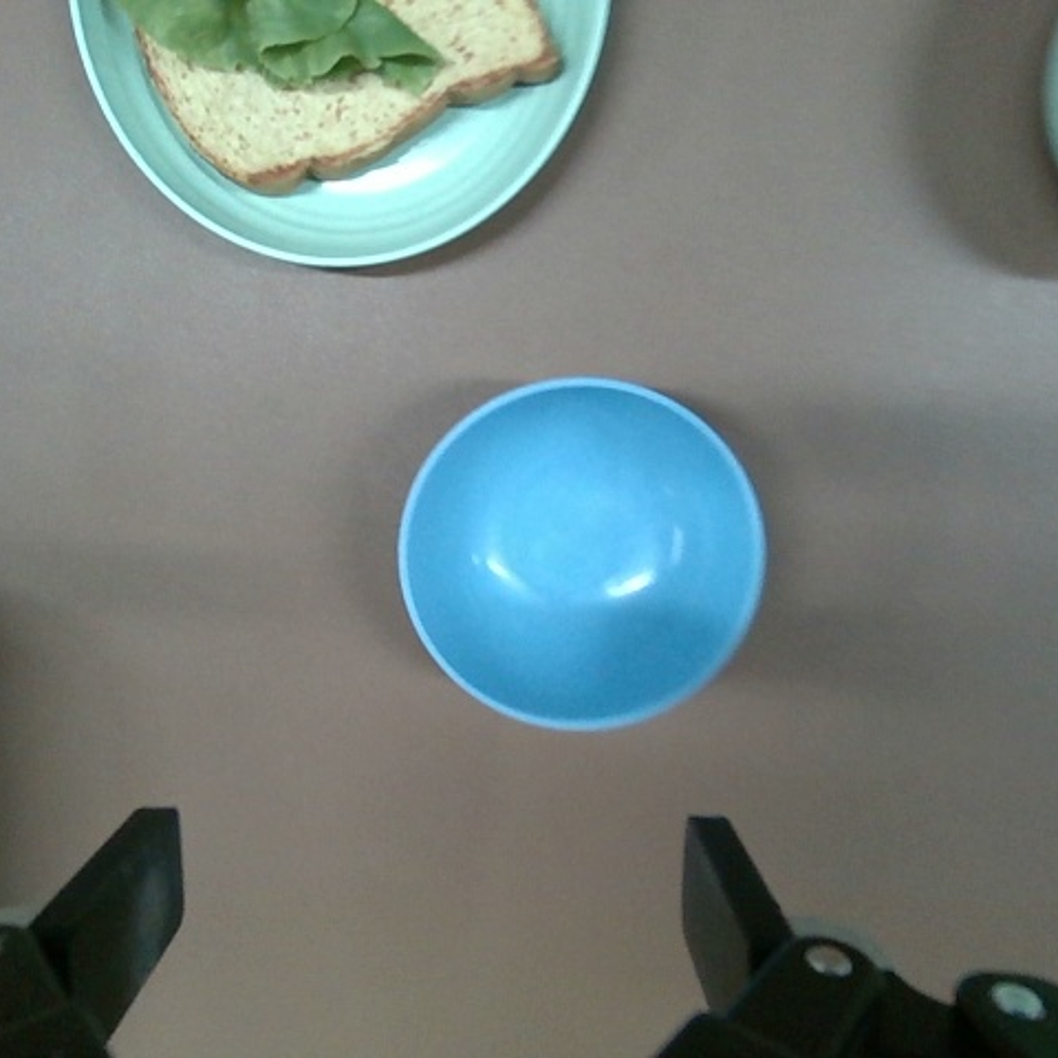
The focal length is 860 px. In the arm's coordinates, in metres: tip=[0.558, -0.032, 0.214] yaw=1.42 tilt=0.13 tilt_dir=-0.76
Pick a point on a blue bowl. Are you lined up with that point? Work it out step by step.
Blue bowl: pixel (580, 545)
Where the gripper would land: (500, 590)
Error right in the picture ≈ 0.035 m
Error up in the picture ≈ 0.018 m
Picture right, in the arm's axes = (cos(yaw), sin(yaw)) = (cos(1.42), sin(1.42)) = (0.150, 0.989)
Picture up, in the arm's axes = (-sin(yaw), cos(yaw)) = (-0.989, 0.150)
Move = error right × picture right + error up × picture up = 0.035 × (0.150, 0.989) + 0.018 × (-0.989, 0.150) = (-0.013, 0.037) m
Target = tip + move = (0.558, -0.032) + (-0.013, 0.037) = (0.545, 0.005) m
Distance to move = √((-0.013)² + 0.037²) = 0.039 m
Lined up (within 0.02 m)? 0.039 ≥ 0.02, so no
